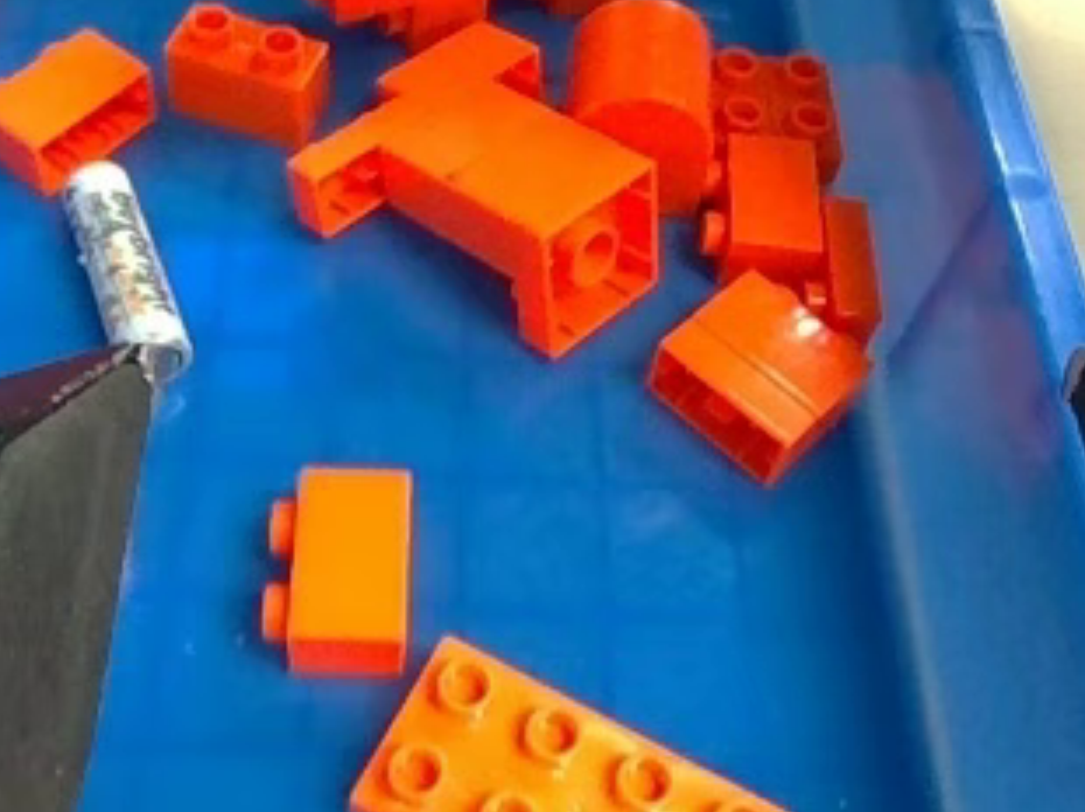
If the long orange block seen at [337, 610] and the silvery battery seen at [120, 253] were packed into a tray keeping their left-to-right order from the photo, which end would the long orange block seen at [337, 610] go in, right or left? Right
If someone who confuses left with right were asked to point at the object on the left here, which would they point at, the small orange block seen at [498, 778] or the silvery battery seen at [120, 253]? The small orange block
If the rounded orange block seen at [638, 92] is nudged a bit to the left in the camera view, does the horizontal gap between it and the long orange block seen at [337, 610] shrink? Yes
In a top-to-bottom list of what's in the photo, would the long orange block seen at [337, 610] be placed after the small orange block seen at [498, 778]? No
